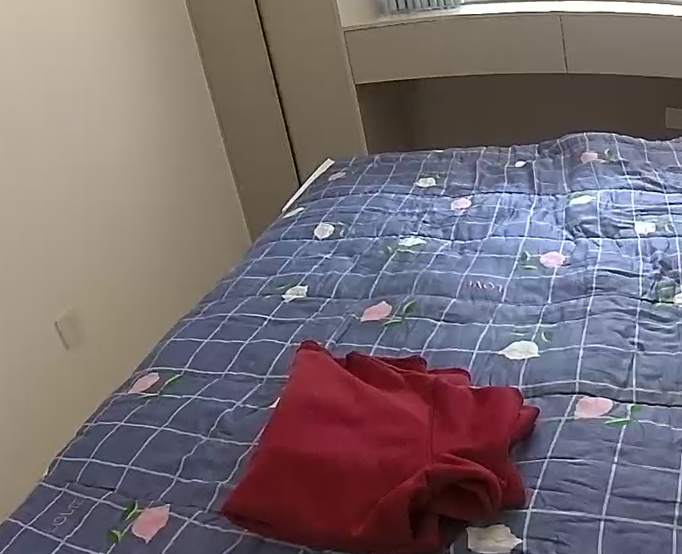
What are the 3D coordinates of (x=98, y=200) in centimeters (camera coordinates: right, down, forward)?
(-68.4, -24.4, 167.3)

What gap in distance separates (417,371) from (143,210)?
1398 mm

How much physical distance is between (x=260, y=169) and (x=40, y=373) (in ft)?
3.648

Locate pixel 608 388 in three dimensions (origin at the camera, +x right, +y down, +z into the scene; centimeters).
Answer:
(28.9, 11.0, 61.7)

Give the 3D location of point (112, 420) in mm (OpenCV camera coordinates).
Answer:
(-300, 178, 755)

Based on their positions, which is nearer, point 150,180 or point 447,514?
point 447,514

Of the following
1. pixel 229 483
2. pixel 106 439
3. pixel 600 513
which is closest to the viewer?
pixel 600 513

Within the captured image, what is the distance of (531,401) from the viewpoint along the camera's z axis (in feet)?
2.079

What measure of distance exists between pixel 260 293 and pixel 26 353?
80.6 cm

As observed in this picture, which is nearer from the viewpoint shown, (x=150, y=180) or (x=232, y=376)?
(x=232, y=376)

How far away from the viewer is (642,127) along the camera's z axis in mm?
2086

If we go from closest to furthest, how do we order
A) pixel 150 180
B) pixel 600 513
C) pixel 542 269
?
1. pixel 600 513
2. pixel 542 269
3. pixel 150 180

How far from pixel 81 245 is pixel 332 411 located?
1262 mm

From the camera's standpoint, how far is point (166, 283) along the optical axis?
6.368 feet

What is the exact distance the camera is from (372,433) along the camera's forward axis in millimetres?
577

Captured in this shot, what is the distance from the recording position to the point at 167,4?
6.244 ft

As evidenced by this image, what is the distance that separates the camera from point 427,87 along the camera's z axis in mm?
2282

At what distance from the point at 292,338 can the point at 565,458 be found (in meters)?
0.424

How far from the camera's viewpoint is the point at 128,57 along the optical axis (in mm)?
1758

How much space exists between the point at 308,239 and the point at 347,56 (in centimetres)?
101.1

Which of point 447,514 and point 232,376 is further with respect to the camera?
point 232,376

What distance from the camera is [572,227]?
100.6 cm

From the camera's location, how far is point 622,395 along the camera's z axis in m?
0.606
